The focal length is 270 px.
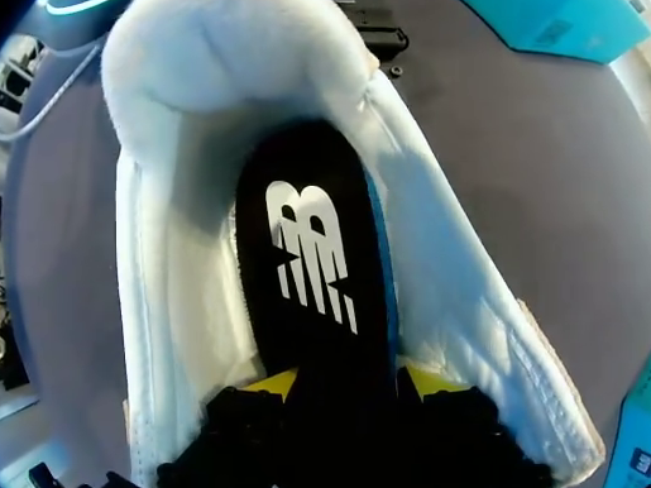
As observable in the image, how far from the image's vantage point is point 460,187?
13.8 centimetres

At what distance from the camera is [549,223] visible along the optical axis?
0.445 feet

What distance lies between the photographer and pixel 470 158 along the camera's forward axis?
0.460 ft

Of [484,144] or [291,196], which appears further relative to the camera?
[484,144]

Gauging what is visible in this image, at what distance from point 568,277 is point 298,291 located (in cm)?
18.6

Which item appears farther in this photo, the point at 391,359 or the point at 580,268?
the point at 580,268

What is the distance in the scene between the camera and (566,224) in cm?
13.5

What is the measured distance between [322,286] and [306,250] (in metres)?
0.01

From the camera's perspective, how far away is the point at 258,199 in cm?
10.2

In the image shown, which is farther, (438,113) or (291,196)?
(438,113)

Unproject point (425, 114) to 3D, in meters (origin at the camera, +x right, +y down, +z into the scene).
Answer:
(0.059, -0.082, 0.144)

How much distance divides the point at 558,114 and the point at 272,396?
0.931 feet

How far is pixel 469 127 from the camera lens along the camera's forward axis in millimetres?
143

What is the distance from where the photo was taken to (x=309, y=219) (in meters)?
0.10

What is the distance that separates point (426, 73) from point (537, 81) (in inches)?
4.88

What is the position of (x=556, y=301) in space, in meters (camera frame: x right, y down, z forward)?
(0.159, 0.036, 0.130)

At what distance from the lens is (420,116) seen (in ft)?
0.47
